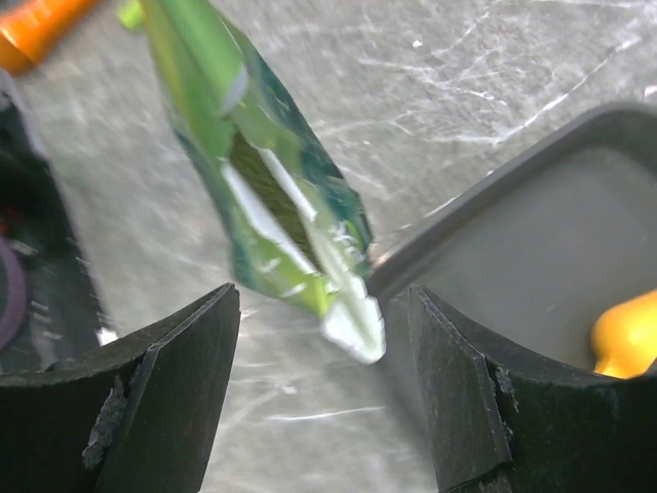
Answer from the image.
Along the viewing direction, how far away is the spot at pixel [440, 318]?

Maybe 106 mm.

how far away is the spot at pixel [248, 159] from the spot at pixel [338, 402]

Roughly 277 mm.

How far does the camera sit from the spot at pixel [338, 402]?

375 mm.

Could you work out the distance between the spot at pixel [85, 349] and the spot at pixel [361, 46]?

440 mm or so.

